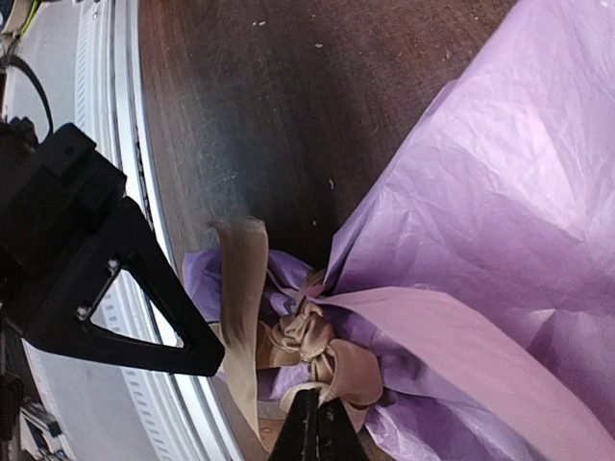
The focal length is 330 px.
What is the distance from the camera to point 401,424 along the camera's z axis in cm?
11.0

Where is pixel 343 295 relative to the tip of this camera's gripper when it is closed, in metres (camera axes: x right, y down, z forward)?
(0.010, -0.030, 0.024)

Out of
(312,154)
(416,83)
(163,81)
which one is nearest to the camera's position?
(416,83)

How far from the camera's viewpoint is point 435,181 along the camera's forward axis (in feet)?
0.30

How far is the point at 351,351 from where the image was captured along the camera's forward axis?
0.10m

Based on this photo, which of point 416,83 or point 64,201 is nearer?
point 64,201

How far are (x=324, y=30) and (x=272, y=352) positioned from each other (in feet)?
0.59

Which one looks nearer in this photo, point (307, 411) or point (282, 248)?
point (307, 411)

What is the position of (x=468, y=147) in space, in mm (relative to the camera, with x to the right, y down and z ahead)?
(43, -22, 80)

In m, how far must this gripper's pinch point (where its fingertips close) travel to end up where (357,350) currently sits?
0.02

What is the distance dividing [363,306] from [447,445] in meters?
0.07

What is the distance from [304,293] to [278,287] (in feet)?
0.05

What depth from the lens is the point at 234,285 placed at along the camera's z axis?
0.14 metres

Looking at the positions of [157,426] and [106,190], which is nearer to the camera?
[106,190]

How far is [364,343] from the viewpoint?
0.385 ft

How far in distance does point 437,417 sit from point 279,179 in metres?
0.15

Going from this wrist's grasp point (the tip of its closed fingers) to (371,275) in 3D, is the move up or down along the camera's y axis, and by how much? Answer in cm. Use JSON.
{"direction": "up", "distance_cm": 3.7}

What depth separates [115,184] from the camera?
93 millimetres

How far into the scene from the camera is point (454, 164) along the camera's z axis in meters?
0.09

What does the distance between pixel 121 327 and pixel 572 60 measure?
1.142 ft

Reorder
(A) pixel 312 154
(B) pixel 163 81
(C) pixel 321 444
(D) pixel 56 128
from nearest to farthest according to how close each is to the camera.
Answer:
1. (C) pixel 321 444
2. (A) pixel 312 154
3. (B) pixel 163 81
4. (D) pixel 56 128

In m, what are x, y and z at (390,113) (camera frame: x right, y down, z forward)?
(0.041, -0.060, 0.160)

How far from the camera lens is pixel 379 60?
6.31 inches

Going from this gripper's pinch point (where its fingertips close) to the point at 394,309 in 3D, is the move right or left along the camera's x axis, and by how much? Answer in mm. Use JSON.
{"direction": "right", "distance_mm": 25}

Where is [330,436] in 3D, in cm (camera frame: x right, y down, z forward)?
(0.4, 4.9, 6.6)

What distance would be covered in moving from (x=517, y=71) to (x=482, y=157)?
0.086 ft

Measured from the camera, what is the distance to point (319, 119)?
17.6 cm
